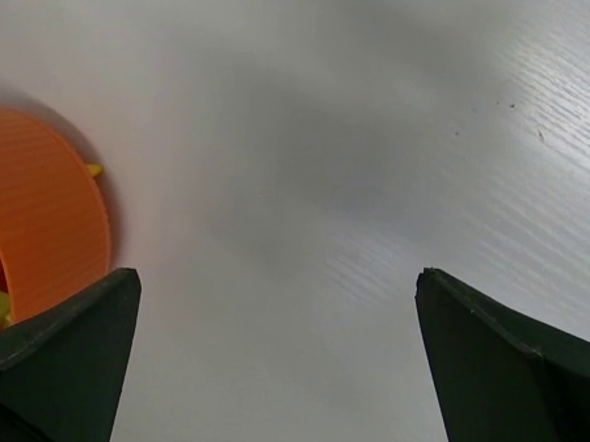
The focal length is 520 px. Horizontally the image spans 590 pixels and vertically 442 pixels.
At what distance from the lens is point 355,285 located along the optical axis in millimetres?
277

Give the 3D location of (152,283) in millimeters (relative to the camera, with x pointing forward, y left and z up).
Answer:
(318, 88, -39)

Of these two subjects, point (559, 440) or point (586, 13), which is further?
point (586, 13)

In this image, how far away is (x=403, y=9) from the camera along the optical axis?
9.08 inches

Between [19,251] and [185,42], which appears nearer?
[19,251]

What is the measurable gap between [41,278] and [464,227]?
0.667 feet

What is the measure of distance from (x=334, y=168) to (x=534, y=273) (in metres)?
0.108

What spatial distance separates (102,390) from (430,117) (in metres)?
0.185

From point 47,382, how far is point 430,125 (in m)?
0.199

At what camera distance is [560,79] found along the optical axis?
0.721 feet

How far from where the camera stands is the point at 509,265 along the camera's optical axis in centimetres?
24.9

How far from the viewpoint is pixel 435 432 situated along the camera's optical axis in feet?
0.942

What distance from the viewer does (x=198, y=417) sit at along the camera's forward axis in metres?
0.338

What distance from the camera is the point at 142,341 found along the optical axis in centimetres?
33.4

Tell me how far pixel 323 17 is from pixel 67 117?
0.165 metres

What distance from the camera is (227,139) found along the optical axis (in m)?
0.275

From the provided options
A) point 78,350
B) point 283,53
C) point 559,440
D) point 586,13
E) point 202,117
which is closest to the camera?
point 559,440

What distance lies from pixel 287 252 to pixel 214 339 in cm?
7.8

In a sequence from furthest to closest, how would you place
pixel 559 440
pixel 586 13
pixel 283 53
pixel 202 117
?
pixel 202 117, pixel 283 53, pixel 586 13, pixel 559 440

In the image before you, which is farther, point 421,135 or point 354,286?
point 354,286

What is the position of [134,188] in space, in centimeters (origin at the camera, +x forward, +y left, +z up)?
(30.3, 9.5, 1.9)

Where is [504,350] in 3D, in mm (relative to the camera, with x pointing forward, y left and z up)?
(93, -37, -23)

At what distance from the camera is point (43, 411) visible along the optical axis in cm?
9.0
